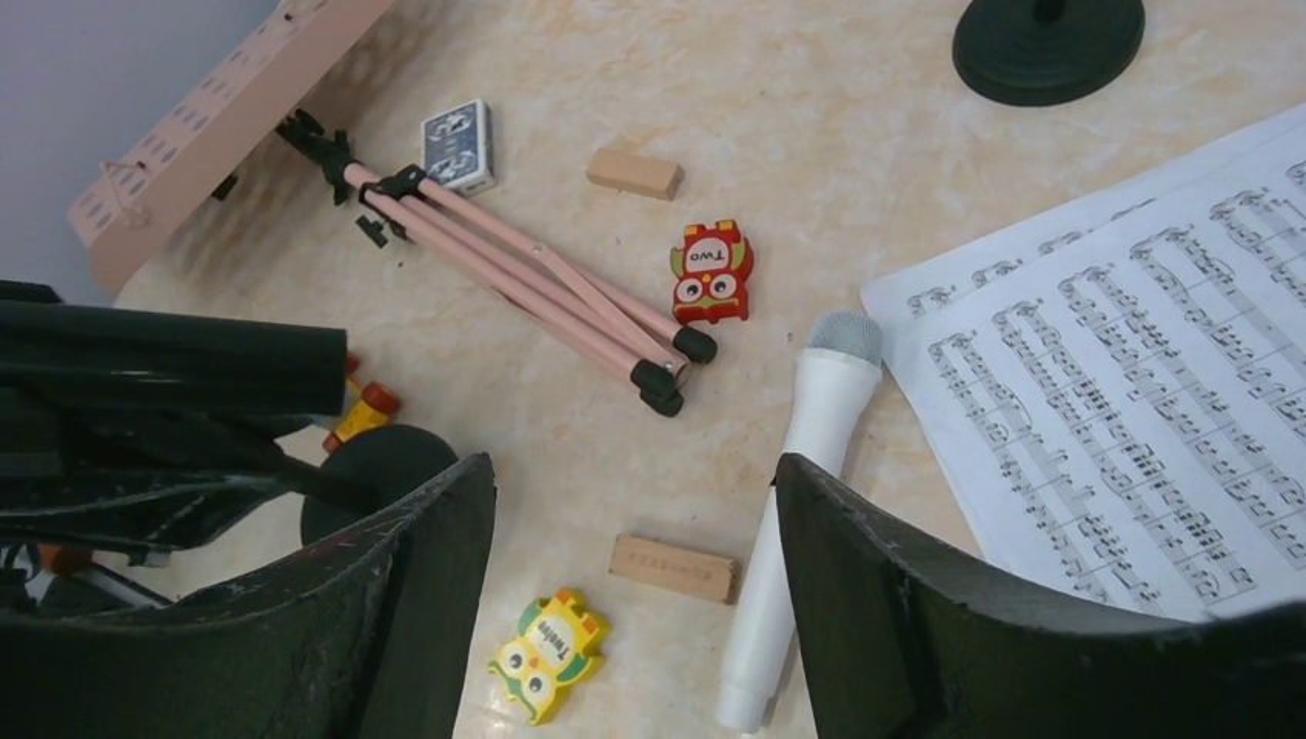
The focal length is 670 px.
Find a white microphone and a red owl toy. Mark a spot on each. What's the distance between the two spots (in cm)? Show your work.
White microphone: pixel (841, 373), depth ≈ 36.5 cm
Red owl toy: pixel (713, 257), depth ≈ 44.9 cm
Offset in the image plane ≈ 10.0 cm
Depth offset = 44.9 - 36.5 = 8.4 cm
Straight-line distance = sqrt(offset in the image plane^2 + depth offset^2) = sqrt(10.0^2 + 8.4^2) = 13.1 cm
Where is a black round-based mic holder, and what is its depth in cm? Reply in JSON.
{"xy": [1040, 50], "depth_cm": 42.4}
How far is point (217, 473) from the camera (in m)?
0.29
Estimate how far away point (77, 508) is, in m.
0.28
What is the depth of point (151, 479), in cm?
28.3
